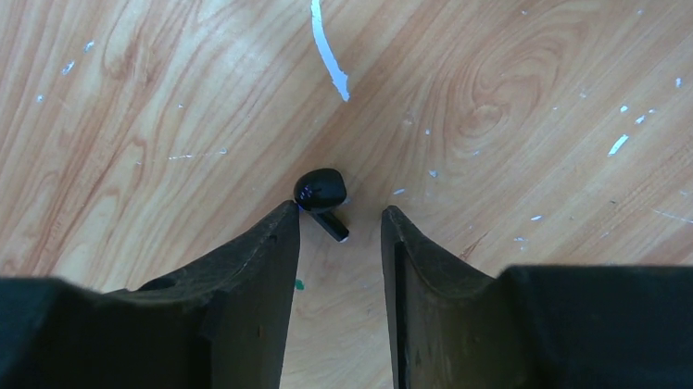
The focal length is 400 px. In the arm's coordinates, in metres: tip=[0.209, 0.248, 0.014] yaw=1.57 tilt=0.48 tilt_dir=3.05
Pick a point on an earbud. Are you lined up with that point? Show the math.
Earbud: pixel (319, 192)
Where the gripper would land: (338, 212)
Offset right in the picture ≈ -0.006 m
Offset up in the picture ≈ 0.010 m
Picture right, in the arm's axes = (cos(yaw), sin(yaw)) = (cos(1.57), sin(1.57)) = (0.001, 1.000)
Picture up, in the arm's axes = (-sin(yaw), cos(yaw)) = (-1.000, 0.001)
Move = offset right × picture right + offset up × picture up = -0.006 × (0.001, 1.000) + 0.010 × (-1.000, 0.001) = (-0.010, -0.006) m
Goal = tip + move = (0.209, 0.248) + (-0.010, -0.006) = (0.199, 0.242) m
Length of the move = √((-0.010)² + (-0.006)²) = 0.012 m
Lined up (within 0.02 m)? 0.012 < 0.02, so yes
